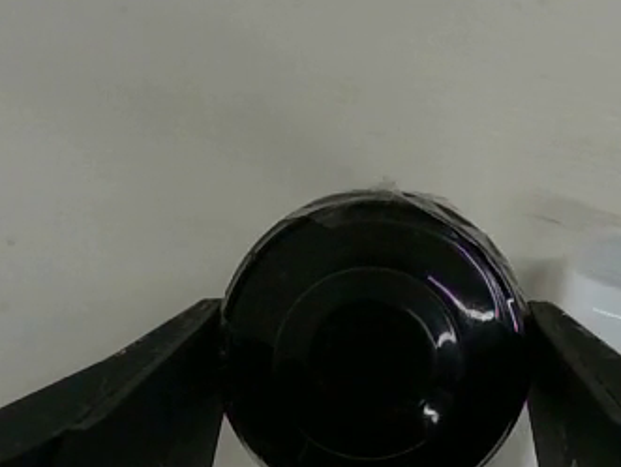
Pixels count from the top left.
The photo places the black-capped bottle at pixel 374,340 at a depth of 11.7 centimetres.
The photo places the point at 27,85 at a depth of 30.0 centimetres.
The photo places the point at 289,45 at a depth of 30.4 centimetres.
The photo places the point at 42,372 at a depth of 27.0 centimetres.
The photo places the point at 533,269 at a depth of 27.8 centimetres.
